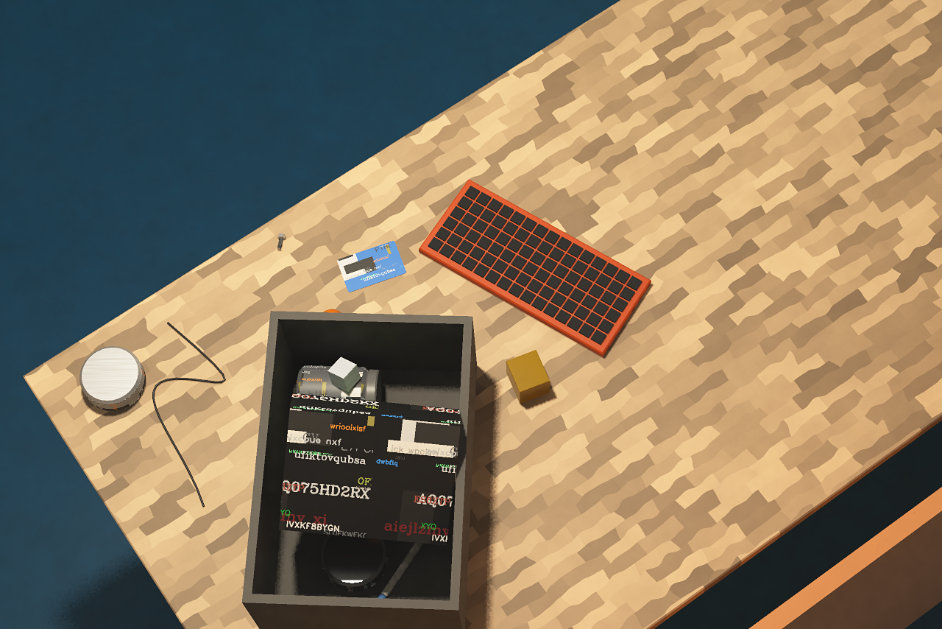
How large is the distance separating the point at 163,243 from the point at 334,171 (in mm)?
367

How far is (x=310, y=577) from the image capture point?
7.309 feet

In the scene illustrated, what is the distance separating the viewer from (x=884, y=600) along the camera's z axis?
229.0 centimetres

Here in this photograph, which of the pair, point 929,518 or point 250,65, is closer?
point 929,518

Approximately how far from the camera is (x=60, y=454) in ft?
10.49

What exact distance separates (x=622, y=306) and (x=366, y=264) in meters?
0.36

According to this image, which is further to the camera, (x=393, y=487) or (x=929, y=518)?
(x=393, y=487)

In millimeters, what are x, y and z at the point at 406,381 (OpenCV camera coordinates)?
(-88, 92, 2331)

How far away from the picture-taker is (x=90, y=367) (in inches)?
91.39

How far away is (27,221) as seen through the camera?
3393 millimetres

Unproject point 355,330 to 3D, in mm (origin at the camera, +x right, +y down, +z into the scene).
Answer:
(-150, 20, 2215)

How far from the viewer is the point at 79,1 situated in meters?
3.59

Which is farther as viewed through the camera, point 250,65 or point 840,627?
point 250,65

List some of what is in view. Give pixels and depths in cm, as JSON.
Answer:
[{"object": "can", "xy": [112, 378], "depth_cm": 231.3}, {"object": "card", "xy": [371, 266], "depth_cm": 240.3}]

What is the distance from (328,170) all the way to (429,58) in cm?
32.4

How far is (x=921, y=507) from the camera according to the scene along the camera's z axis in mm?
1828

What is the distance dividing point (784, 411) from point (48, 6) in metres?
2.00

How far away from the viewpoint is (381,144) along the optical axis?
3432 mm
